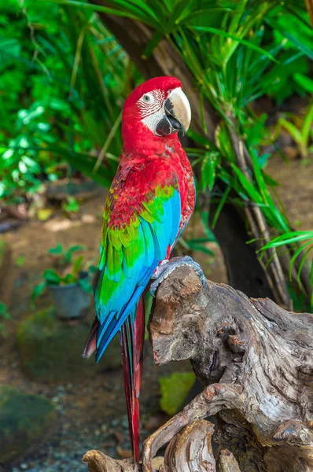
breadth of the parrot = 0.5 feet
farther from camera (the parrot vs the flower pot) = the flower pot
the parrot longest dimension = 2.7 feet
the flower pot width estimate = 0.4 feet
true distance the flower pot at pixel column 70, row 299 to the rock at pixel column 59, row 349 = 0.6 feet
